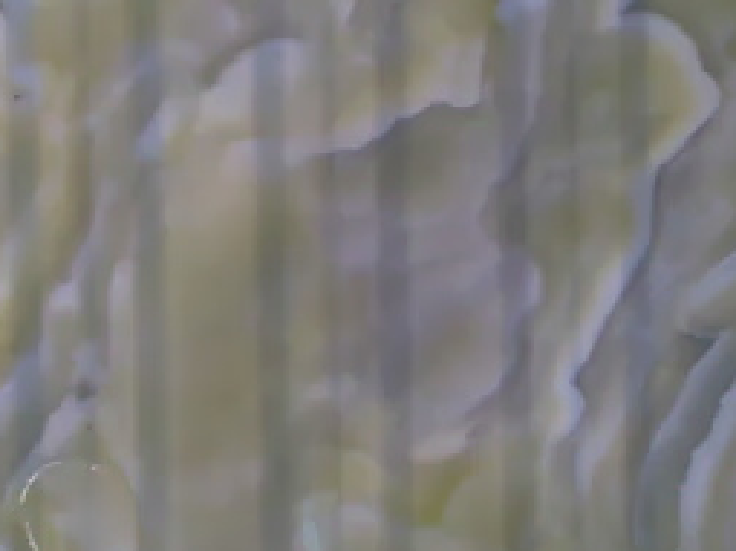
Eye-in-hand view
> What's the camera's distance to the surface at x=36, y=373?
42.7 cm.
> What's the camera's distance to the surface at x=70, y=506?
42.6 cm.
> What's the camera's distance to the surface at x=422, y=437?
42.6 cm.
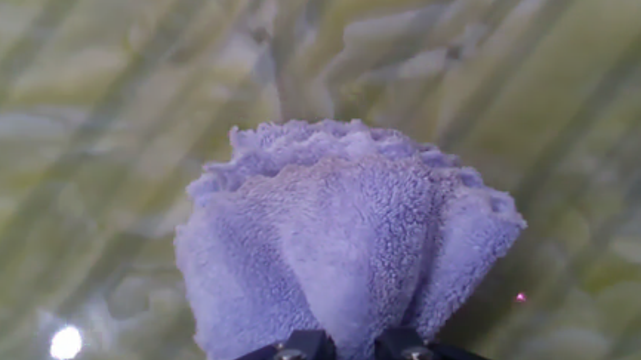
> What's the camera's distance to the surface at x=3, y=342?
29.6 cm.
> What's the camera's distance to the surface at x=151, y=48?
27.8 cm.
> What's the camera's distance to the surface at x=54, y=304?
29.4 cm.
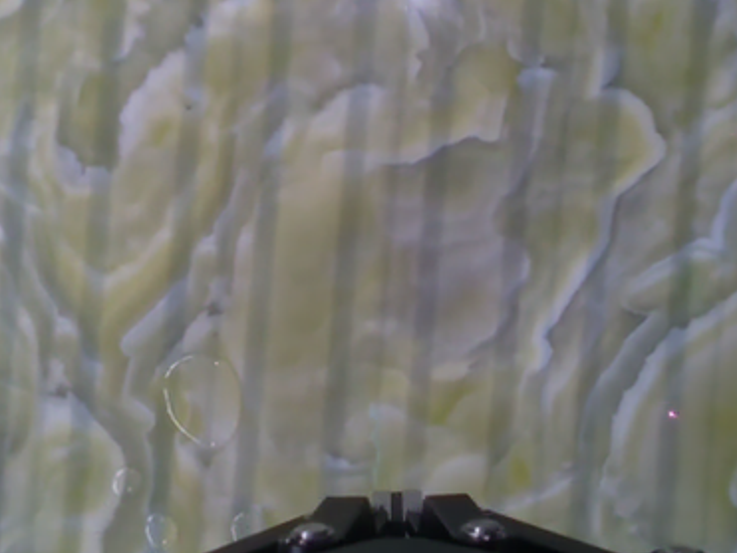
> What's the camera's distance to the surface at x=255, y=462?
43.5 cm.
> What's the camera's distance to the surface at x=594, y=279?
42.5 cm.
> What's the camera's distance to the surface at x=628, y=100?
42.3 cm.
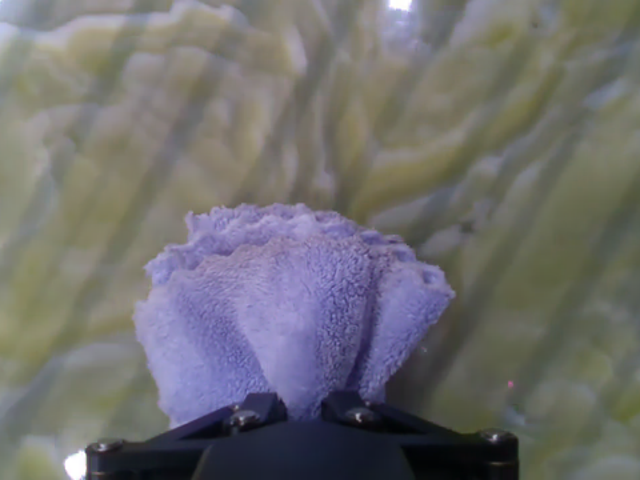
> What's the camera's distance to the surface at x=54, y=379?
25.4 cm.
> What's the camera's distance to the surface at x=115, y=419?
25.5 cm.
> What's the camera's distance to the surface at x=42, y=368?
25.3 cm.
